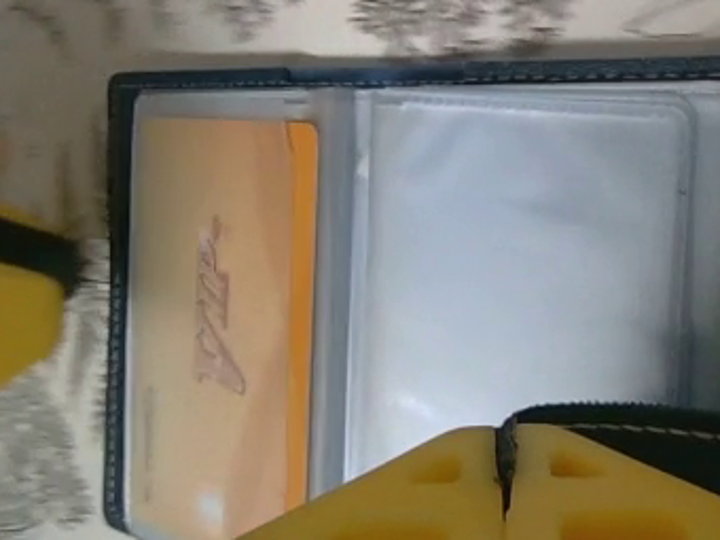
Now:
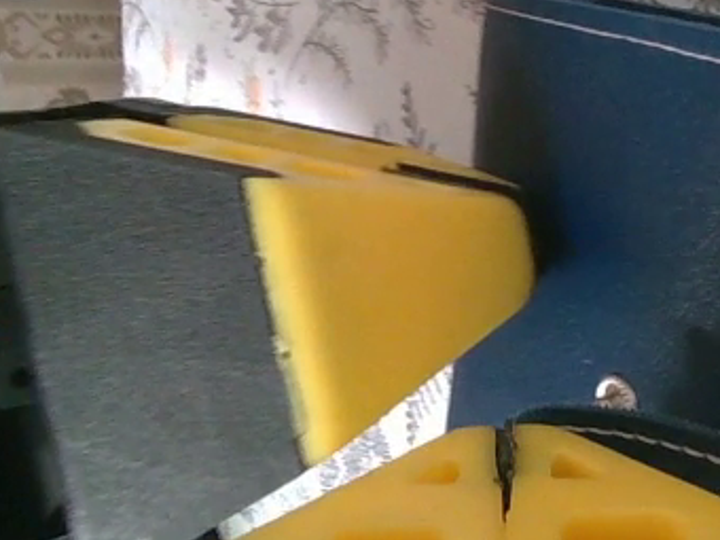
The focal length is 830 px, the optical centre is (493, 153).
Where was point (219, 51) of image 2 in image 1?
out of view
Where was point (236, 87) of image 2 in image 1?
out of view
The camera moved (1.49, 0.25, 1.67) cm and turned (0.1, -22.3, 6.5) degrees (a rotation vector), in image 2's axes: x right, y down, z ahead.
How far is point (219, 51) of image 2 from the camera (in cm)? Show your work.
Same point in image 1: out of view, so can't triangulate
Estimated depth ≈ 33.1 cm
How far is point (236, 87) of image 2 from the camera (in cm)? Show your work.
Same point in image 1: out of view, so can't triangulate
Estimated depth ≈ 31.4 cm
